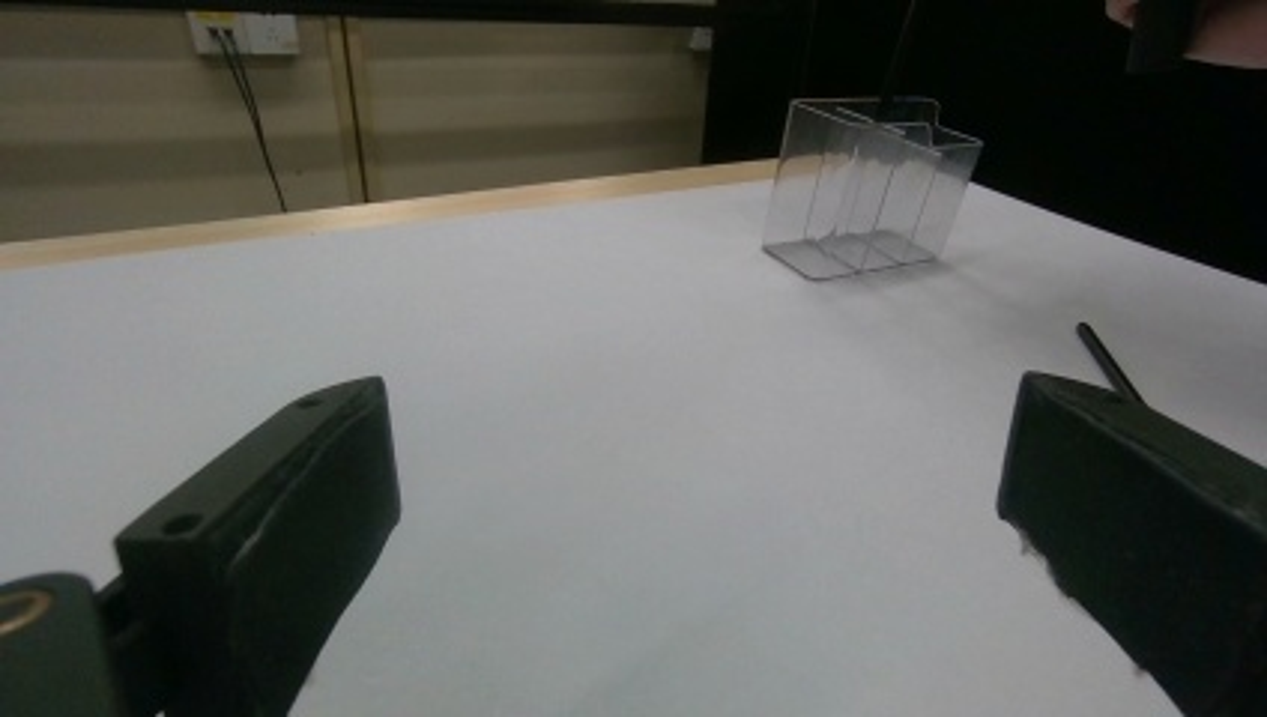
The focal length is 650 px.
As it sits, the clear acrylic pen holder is 3.9 inches tall.
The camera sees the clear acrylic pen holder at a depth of 15.3 inches.
